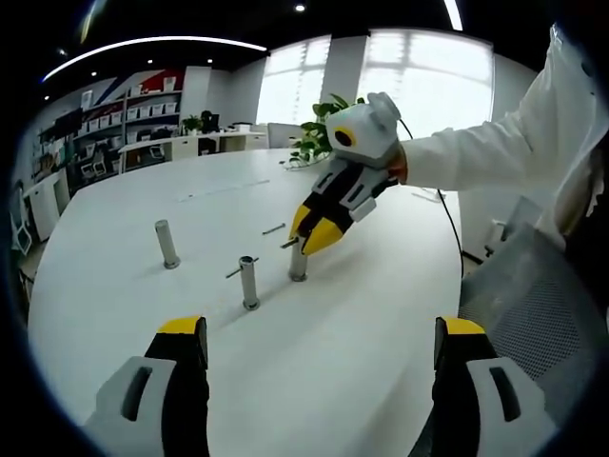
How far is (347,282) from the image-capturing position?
10.40 inches

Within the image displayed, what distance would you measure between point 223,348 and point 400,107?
273.4cm

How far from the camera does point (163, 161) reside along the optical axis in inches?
117.09

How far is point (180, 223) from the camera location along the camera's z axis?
12.64 inches

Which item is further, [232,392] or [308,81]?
[308,81]

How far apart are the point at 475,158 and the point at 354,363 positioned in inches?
11.58

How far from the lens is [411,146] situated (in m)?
0.23

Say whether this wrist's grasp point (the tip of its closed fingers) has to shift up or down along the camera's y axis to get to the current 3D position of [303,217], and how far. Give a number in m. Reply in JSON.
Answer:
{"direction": "up", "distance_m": 0.076}

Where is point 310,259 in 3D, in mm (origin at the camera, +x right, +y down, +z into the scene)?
(-10, 40, 298)

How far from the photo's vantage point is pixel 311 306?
8.67 inches

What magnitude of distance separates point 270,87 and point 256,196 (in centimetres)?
410.2

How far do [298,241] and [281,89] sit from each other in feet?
13.37

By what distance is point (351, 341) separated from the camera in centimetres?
18.4

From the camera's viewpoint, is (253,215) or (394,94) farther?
(394,94)

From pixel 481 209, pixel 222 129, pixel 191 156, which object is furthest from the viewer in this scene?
pixel 222 129

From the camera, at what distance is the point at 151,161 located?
2.90 meters

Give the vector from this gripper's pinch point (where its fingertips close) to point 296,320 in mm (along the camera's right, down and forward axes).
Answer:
(-26, 35, 84)

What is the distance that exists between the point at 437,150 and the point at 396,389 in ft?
0.92

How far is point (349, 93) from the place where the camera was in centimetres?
229.9

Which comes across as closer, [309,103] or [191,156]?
[191,156]

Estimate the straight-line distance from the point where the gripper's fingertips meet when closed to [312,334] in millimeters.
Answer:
85

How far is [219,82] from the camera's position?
3.81 metres

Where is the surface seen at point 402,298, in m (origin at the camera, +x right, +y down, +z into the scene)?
(0.117, 0.091, 0.248)

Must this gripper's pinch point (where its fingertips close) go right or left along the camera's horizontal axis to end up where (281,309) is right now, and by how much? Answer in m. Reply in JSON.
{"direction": "left", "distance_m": 0.043}

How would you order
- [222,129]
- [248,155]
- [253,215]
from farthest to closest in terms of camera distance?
[222,129] > [248,155] > [253,215]

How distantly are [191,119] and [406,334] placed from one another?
3.61 m

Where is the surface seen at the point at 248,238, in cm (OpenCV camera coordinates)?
(-11.3, 1.0, 31.8)
